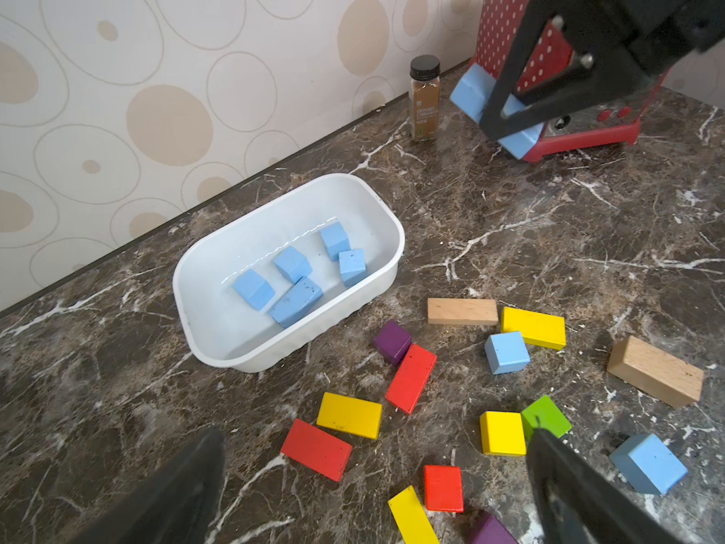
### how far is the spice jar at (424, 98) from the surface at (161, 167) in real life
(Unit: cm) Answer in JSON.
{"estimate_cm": 40.5}

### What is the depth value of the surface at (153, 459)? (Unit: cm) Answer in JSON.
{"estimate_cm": 31.5}

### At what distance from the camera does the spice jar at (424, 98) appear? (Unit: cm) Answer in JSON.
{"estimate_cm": 44.8}

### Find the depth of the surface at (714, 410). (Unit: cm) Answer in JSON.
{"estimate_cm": 26.6}

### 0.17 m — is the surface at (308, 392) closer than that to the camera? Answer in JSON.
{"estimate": false}

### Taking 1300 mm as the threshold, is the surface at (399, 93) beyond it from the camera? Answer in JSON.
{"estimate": false}

